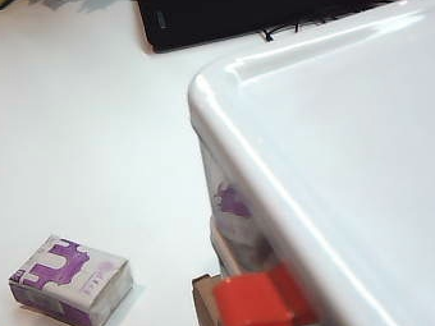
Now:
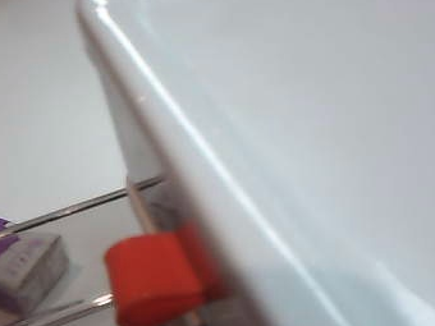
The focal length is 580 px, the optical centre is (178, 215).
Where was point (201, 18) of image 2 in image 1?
[289, 106]
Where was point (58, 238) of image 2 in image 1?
[126, 262]
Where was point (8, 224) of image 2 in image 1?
[79, 247]
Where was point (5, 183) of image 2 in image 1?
[71, 208]
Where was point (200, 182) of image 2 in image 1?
[303, 241]
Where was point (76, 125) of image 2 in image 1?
[133, 155]
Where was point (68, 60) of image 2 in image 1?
[124, 93]
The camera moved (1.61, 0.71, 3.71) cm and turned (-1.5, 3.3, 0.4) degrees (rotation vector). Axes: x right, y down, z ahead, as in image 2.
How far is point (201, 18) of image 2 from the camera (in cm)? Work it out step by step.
Match in image 1: (289, 106)
Lens distortion: small
With the camera's turn undone = (289, 106) rotated by (1.5, -3.3, -0.4) degrees = (254, 91)
Shift in y = 91 - 18 = 73 px
Pixels from centre = 91 - 215 = -124 px
Depth = (focal length · move down - pixels from centre · move ahead) / shift = (580 · 0.71 - (-124) · 3.71) / 73 = (411.8 - (-460.04)) / 73 = 871.84 / 73 = 11.9 cm
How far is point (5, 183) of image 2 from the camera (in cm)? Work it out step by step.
Match in image 1: (71, 208)
Lens distortion: small
With the camera's turn undone = (71, 208) rotated by (1.5, -3.3, -0.4) degrees = (36, 193)
Shift in x = 36 - 5 = 31 px
Pixels from centre = 36 - 178 = -142 px
Depth = (focal length · move right - pixels from centre · move ahead) / shift = (580 · 1.61 - (-142) · 3.71) / 31 = (933.8 - (-526.82)) / 31 = 1460.62 / 31 = 47.1 cm
